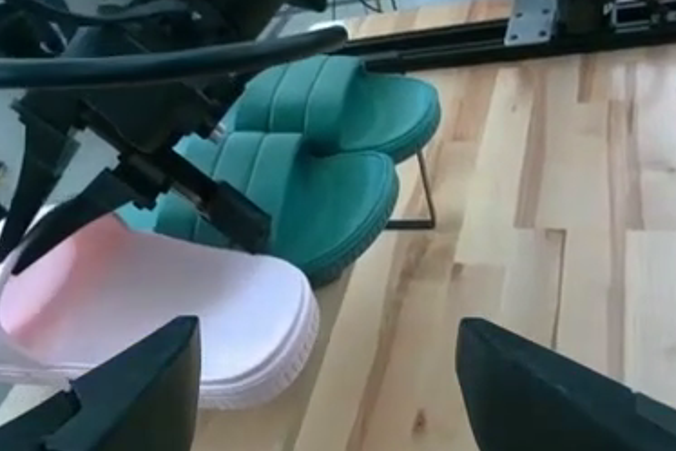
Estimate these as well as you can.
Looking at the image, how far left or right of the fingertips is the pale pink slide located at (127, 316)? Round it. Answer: Best guess: 4 inches to the left.
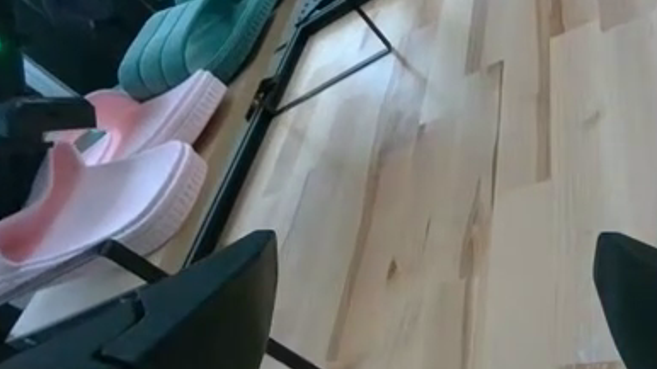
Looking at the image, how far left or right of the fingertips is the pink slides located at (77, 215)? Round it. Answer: Best guess: 8 inches to the left.
